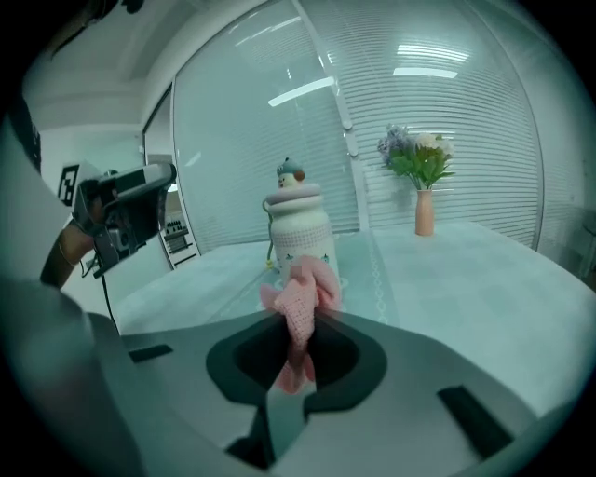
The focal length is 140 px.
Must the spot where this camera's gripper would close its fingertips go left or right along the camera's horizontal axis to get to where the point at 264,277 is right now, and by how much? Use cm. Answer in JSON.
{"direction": "left", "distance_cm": 7.9}

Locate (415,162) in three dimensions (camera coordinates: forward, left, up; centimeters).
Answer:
(28.1, -30.2, 19.9)

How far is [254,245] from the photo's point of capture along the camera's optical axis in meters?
0.63

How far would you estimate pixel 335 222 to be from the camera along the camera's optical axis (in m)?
0.55

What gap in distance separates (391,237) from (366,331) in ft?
1.33

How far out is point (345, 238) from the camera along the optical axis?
1.516 ft

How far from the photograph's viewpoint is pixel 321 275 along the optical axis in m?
0.11

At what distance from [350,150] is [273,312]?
20.79 inches

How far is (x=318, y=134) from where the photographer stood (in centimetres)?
46.4

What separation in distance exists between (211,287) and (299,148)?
0.57 meters

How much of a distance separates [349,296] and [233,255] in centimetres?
49.4

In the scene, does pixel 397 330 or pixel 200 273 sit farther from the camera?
pixel 200 273

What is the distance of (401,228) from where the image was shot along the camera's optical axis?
436mm

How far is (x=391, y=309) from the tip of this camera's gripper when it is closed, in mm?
141

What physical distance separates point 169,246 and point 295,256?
2384 mm

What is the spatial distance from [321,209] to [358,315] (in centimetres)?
14.3

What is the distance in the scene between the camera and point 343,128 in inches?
16.48

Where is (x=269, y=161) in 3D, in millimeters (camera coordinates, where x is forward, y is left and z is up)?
(563, 137, 335)

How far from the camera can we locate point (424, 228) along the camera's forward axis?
1.087ft

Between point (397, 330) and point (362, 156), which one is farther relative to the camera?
point (362, 156)

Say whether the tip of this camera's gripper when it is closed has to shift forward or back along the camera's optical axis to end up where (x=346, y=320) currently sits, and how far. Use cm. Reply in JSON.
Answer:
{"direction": "back", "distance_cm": 3.3}

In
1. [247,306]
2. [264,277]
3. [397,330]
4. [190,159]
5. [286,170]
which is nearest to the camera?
[397,330]

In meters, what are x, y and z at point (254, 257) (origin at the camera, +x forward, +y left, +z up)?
(0.474, 0.161, -0.068)

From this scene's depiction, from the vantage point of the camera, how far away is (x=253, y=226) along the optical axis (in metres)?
0.69

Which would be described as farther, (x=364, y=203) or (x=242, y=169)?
(x=242, y=169)

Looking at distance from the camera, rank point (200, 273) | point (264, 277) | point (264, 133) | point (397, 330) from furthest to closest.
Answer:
1. point (264, 133)
2. point (200, 273)
3. point (264, 277)
4. point (397, 330)

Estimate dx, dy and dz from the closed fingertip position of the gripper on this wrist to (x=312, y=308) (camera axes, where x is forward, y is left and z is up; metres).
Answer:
(-0.013, -0.015, 0.002)
